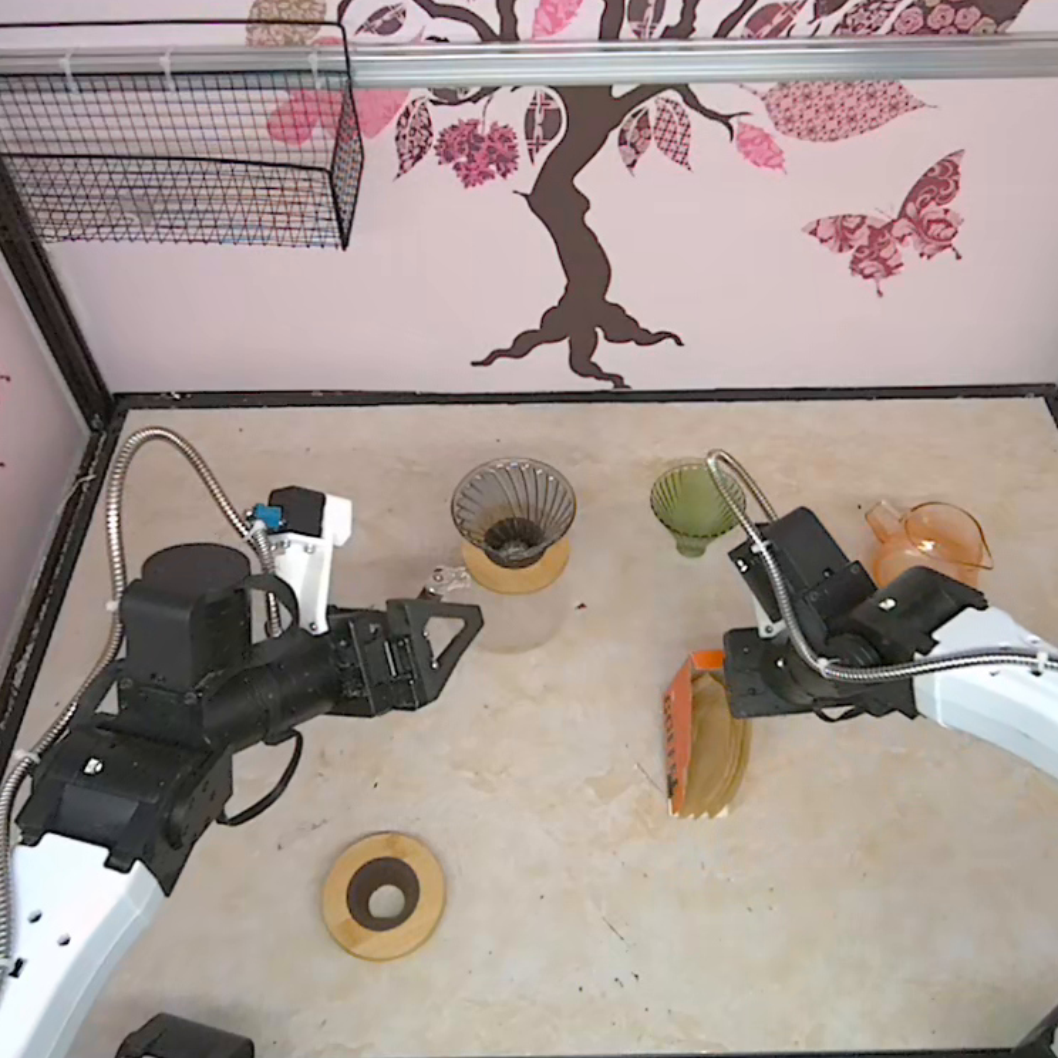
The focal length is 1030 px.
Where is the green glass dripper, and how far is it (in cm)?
(698, 502), 106.8 cm
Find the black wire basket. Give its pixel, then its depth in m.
(36, 131), 0.959 m
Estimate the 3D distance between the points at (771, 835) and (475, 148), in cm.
71.3
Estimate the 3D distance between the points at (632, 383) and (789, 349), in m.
0.193
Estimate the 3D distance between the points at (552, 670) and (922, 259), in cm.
62.5
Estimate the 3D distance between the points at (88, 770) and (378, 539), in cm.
59.6
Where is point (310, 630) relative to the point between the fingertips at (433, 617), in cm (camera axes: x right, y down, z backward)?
-6.7, -0.2, 8.4
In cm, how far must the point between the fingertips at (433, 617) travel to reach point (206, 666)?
20.3
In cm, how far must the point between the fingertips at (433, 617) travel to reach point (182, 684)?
21.9
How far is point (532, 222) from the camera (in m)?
1.112
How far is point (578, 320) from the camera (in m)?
1.207
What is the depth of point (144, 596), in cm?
53.0
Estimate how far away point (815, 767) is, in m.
0.944
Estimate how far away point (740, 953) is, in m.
0.842
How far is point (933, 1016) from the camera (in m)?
0.808
